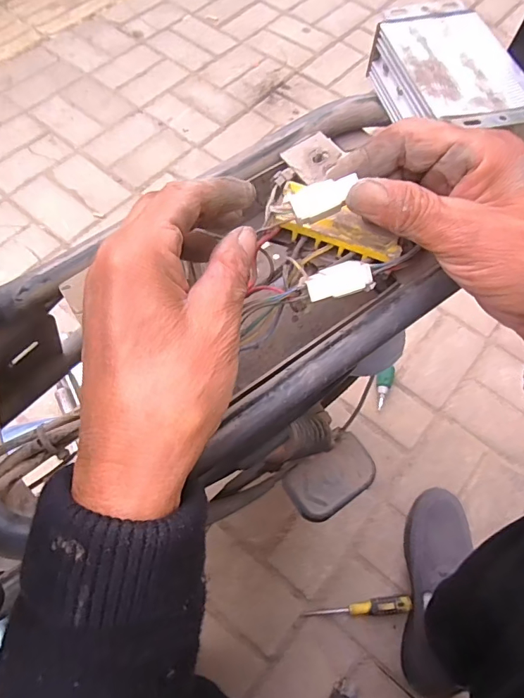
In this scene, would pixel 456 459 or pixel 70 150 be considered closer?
pixel 456 459

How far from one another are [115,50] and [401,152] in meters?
1.356

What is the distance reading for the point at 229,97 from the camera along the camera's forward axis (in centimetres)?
117.5

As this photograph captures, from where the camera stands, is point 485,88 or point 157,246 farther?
point 485,88

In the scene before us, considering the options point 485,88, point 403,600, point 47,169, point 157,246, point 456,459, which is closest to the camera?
point 157,246

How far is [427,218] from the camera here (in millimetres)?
209

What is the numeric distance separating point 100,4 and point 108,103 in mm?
477

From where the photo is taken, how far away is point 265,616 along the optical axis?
2.236 ft

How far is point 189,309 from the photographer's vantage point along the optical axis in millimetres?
178

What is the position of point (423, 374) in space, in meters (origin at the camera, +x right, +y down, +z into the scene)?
(0.311, 0.049, 0.856)

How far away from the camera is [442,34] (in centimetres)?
28.8

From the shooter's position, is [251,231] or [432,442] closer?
[251,231]

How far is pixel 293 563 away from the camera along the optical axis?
718mm

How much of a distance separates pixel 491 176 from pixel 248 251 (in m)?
0.115

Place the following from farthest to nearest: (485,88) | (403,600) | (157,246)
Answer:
(403,600) → (485,88) → (157,246)

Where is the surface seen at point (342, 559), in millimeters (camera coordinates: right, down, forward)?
(132, 344, 729)

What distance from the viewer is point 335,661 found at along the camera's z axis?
66.7 centimetres

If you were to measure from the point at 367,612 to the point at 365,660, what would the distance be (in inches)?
2.77

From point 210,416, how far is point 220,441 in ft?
0.233

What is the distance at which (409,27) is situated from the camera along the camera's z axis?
292mm

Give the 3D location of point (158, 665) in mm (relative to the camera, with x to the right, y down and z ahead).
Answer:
(-40, 121, 170)

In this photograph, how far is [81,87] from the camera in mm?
1178

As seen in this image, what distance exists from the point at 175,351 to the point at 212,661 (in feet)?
2.146
